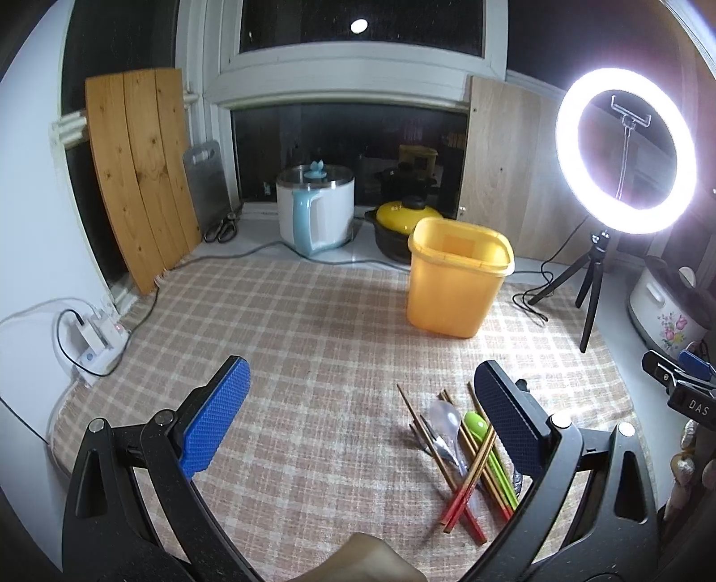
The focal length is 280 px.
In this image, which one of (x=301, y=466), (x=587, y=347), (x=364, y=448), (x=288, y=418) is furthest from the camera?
(x=587, y=347)

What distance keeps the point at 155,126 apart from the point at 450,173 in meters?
0.703

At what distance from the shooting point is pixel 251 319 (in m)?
0.410

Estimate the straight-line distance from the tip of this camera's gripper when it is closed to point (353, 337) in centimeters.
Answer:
26.8

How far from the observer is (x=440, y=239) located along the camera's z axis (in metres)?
0.417

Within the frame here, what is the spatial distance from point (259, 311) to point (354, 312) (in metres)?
0.154

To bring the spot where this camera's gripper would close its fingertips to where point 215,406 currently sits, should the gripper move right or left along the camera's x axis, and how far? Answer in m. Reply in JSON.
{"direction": "left", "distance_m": 0.048}

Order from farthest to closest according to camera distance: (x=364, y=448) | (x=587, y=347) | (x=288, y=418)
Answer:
(x=587, y=347) → (x=288, y=418) → (x=364, y=448)

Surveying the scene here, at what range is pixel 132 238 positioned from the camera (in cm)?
38.4

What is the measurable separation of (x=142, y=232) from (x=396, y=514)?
1.968 ft

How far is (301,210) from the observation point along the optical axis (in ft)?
1.577

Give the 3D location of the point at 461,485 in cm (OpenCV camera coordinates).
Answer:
(10.3, 20.5, 21.1)

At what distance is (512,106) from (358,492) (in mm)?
719

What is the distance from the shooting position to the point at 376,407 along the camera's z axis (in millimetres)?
306

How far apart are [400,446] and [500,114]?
635 mm

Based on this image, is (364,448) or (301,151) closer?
(364,448)

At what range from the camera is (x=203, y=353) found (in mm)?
347

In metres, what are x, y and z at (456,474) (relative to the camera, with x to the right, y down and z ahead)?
(0.106, 0.207, 0.234)

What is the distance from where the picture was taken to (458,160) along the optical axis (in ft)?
2.036

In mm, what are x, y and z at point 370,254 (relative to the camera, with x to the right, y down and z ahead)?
(24, -60, 578)

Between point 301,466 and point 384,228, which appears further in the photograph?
point 384,228

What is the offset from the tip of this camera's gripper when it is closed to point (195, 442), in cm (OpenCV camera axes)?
(-4.8, 1.2, -6.9)

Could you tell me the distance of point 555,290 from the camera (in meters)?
0.506

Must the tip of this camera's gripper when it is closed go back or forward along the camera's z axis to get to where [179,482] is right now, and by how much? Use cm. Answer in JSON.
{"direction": "back", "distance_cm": 8.9}

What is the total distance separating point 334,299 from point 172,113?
0.538 m

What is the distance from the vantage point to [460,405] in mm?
306

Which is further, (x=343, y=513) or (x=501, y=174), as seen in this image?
(x=501, y=174)
